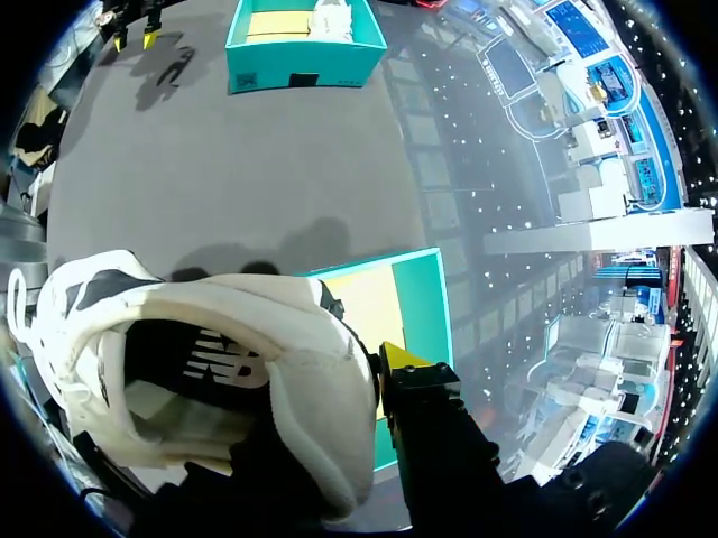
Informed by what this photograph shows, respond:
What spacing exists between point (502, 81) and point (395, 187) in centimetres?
85.7

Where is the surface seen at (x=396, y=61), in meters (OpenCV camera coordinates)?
(0.098, -0.557, 0.493)

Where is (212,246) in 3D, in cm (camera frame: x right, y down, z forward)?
(-25.8, -2.3, 35.5)

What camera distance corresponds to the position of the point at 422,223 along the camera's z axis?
0.50m

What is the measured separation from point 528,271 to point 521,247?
96 millimetres

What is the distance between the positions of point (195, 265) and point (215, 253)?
0.146ft

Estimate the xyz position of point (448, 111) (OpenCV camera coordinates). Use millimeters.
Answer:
(243, -414, 543)

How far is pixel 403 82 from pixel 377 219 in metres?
0.40

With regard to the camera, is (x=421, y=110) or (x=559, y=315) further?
(x=559, y=315)

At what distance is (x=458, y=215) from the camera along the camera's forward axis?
53.5 cm

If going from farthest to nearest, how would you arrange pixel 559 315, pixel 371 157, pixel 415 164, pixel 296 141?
pixel 559 315, pixel 415 164, pixel 371 157, pixel 296 141

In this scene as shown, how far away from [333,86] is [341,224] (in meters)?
0.33

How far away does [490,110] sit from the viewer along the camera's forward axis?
62.1 cm

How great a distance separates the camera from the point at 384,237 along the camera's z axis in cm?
46.5

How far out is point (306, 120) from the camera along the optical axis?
0.41m

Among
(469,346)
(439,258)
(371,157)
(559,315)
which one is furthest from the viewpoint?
(559,315)

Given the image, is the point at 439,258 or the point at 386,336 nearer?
the point at 439,258

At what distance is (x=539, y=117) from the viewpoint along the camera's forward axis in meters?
0.76

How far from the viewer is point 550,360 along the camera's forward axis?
0.75m

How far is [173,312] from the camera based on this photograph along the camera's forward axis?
0.236 ft

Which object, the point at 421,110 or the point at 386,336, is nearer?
the point at 386,336

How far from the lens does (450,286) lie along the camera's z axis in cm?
52.1

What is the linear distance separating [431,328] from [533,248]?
1.867ft
